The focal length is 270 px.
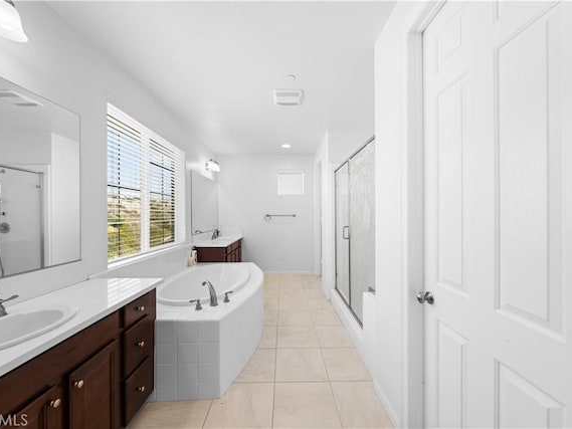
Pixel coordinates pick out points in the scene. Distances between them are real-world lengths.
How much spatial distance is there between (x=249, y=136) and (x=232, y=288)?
2.44 meters

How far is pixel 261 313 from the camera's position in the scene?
2828 mm

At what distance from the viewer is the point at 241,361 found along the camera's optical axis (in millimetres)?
2169

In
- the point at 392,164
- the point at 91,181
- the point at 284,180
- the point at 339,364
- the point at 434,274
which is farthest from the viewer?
the point at 284,180

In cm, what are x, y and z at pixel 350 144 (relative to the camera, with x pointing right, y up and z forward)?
(92, 100, 384)

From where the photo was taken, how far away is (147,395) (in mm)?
1662

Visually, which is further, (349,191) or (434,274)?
(349,191)

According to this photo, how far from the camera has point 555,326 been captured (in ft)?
2.37

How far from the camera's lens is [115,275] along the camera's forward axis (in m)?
2.06

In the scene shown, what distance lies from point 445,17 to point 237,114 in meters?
2.39

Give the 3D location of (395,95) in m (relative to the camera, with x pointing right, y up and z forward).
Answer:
(0.62, 0.68, 1.54)

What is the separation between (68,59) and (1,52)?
45 centimetres

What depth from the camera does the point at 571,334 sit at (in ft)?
2.21

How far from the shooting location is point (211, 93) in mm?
2642

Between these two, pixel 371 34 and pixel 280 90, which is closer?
pixel 371 34

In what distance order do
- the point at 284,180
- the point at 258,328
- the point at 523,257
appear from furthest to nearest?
the point at 284,180 → the point at 258,328 → the point at 523,257

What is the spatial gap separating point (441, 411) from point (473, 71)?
1464 mm

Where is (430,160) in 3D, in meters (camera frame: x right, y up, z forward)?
(0.70, 0.26, 1.31)

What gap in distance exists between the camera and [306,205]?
5.53 metres

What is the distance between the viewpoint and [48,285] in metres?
1.51

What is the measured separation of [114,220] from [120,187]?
0.30 m

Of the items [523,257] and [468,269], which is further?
[468,269]

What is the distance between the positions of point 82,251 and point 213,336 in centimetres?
104
